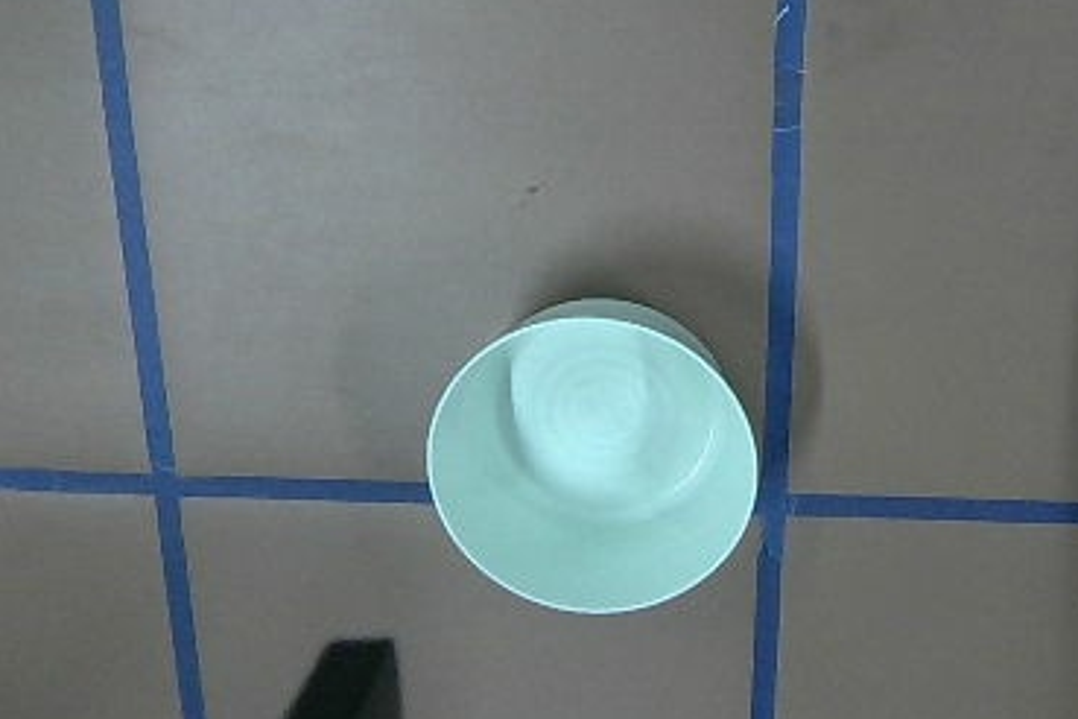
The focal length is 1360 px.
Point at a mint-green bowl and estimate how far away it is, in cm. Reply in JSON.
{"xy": [591, 448], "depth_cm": 53.0}
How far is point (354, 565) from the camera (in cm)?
55.3
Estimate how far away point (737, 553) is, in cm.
54.3
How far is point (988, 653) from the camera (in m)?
0.552
